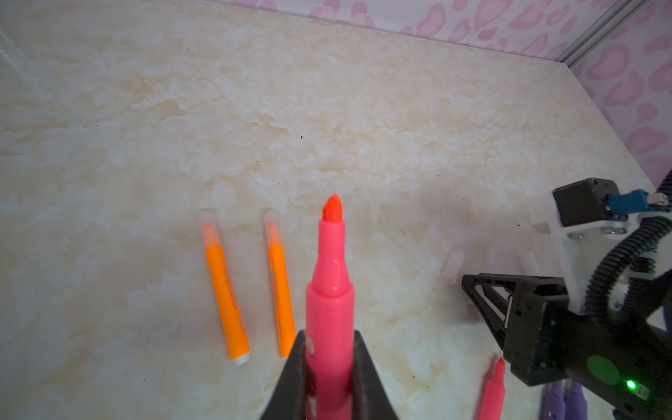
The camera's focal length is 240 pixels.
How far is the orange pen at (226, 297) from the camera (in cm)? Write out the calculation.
Physical span ≈ 13.8 cm
Edge pixels: (206, 210), (242, 363)
Span in the image = sqrt((242 - 206)^2 + (363 - 210)^2) = 157 px
Distance from the camera = focal length * physical span / span in the image = 240 * 13.8 / 157 = 21.1 cm
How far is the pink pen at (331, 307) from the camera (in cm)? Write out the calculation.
Physical span ≈ 1.4 cm
Edge pixels: (306, 307), (353, 307)
Span in the image = 353 - 306 = 47 px
Distance from the camera = focal length * physical span / span in the image = 240 * 1.4 / 47 = 7.1 cm
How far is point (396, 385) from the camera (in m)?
0.222
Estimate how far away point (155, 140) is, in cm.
26.5
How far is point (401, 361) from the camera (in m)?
0.231
